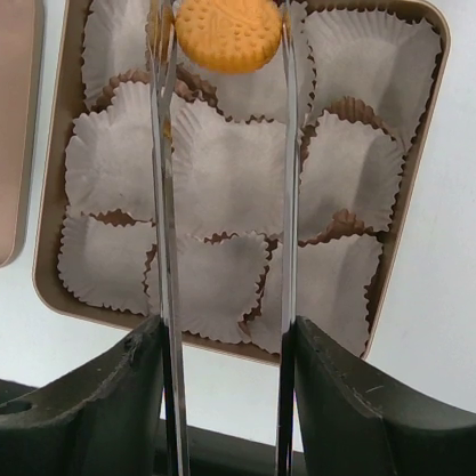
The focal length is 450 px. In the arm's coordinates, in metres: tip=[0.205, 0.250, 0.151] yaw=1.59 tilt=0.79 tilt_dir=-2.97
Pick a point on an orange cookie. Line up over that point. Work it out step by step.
Orange cookie: at (231, 37)
Going straight down, the gripper lands at: (261, 285)
Gap right in the image ~ -0.001 m
Gap up in the image ~ 0.100 m
Image right, in the arm's axes = (cos(yaw), sin(yaw)) = (cos(1.59), sin(1.59)) = (-0.019, 1.000)
Image up, in the arm's axes = (-sin(yaw), cos(yaw)) = (-1.000, -0.019)
Move = gap right * image right + gap up * image up = -0.001 * (-0.019, 1.000) + 0.100 * (-1.000, -0.019) = (-0.100, -0.003) m
Target = tip + move = (0.205, 0.250) + (-0.100, -0.003) = (0.105, 0.247) m
Length of the move = sqrt((-0.100)**2 + (-0.003)**2) = 0.100 m
Already lined up (within 0.02 m)? 0.100 >= 0.02, so no
